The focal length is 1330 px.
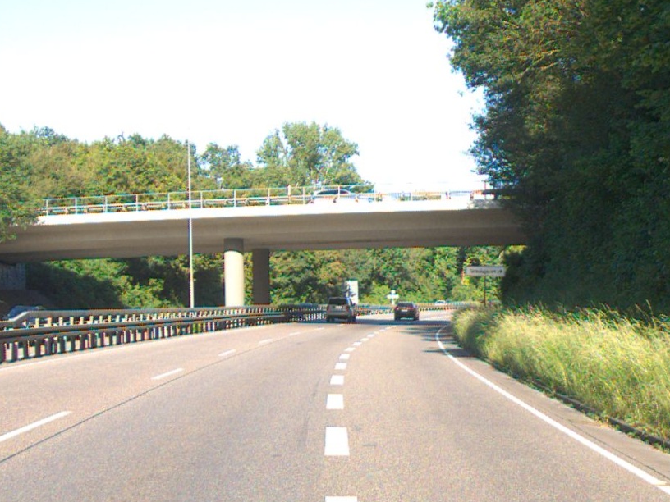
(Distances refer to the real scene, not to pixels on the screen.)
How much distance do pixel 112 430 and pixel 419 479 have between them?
17.2ft

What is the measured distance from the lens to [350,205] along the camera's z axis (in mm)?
76219

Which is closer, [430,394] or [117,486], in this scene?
[117,486]

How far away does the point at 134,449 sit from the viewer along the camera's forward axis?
44.4ft

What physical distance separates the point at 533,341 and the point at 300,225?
53.7 meters

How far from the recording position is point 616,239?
34886mm

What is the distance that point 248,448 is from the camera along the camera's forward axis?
13788 mm

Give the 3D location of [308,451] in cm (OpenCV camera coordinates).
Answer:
(-27, 195, 1348)

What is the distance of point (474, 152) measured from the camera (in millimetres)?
66727

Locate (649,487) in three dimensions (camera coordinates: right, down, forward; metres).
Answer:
(2.65, 1.91, 11.06)

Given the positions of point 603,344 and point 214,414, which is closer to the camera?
point 214,414

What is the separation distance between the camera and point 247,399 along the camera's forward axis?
800 inches

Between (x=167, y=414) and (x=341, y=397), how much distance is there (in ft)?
13.8

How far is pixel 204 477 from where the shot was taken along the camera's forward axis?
11.3 m

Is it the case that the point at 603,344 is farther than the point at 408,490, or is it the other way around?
the point at 603,344

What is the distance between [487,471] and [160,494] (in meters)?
3.13

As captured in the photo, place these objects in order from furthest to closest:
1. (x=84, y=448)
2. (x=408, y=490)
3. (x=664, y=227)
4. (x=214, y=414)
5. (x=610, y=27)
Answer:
(x=664, y=227)
(x=610, y=27)
(x=214, y=414)
(x=84, y=448)
(x=408, y=490)

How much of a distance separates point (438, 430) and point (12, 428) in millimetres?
5028

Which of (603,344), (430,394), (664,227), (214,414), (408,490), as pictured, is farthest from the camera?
(664,227)

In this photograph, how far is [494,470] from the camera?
12180 mm

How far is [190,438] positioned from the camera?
47.9 feet

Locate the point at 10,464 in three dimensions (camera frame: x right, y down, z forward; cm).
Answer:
(-301, 189, 1231)

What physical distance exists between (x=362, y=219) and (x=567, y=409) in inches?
2331
